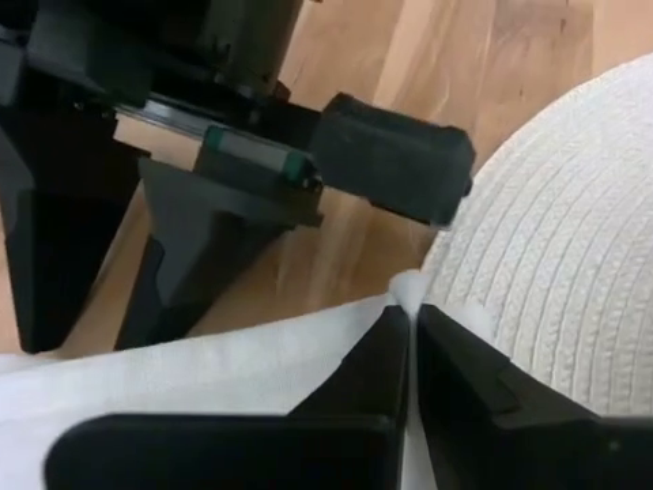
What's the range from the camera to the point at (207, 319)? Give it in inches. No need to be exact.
6 inches
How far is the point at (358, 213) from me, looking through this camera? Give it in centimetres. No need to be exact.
16 centimetres
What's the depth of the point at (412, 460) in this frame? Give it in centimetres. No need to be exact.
10 centimetres
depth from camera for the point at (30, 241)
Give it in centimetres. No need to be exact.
14 centimetres
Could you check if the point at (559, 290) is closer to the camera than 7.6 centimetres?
No
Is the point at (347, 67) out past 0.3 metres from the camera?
No
